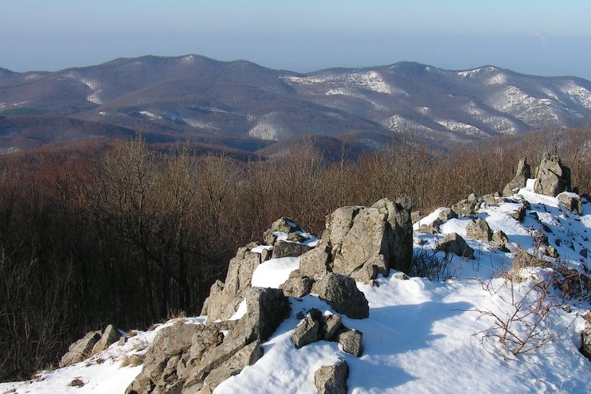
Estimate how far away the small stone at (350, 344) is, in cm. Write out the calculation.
Endpoints: (354, 329), (354, 356)
Real size ~ 29.0 cm
Apparent size = 356 - 329 = 27 px
Focal length ~ 570 px
Distance = focal length * real size / apparent size = 570 * 29.0 / 27 = 612.2 cm
